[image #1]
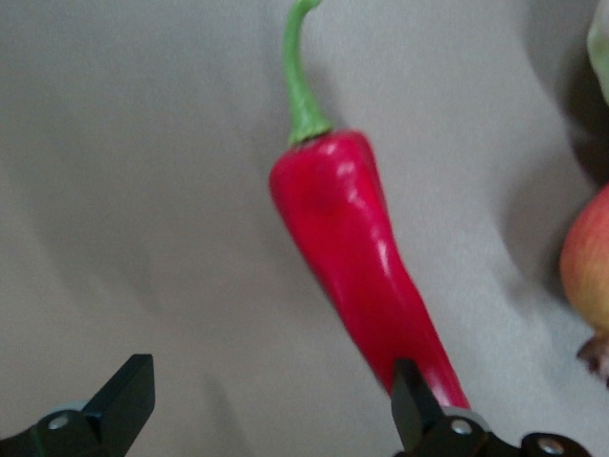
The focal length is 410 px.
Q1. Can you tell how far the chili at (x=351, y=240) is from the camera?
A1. roughly 14.6 cm

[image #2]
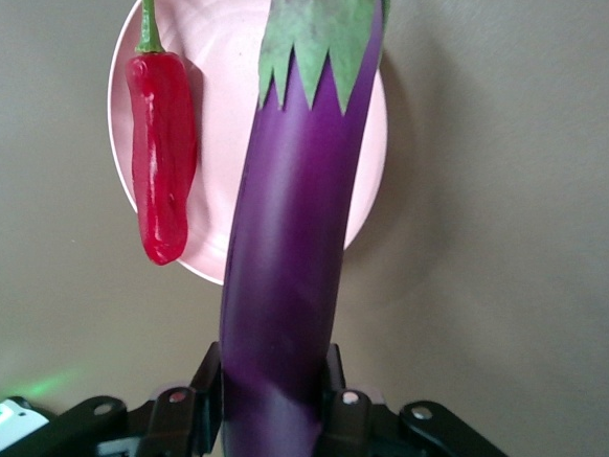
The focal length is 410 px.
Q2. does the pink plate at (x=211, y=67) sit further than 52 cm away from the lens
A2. no

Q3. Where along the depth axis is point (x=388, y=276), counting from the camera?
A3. roughly 24.5 cm

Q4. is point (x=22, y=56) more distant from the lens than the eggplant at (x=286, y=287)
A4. yes

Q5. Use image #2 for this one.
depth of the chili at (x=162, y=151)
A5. roughly 24.8 cm

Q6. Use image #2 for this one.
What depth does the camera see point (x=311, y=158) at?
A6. roughly 11.3 cm

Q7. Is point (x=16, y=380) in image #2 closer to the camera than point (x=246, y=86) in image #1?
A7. no

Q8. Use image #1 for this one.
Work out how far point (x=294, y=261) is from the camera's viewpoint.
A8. roughly 18.1 cm

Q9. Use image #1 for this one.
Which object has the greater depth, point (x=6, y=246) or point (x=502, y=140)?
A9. point (x=6, y=246)

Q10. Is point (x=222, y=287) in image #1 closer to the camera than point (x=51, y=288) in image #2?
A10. yes

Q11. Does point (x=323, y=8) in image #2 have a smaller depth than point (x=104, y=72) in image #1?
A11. yes

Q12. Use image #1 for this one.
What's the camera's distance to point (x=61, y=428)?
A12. roughly 10.1 cm

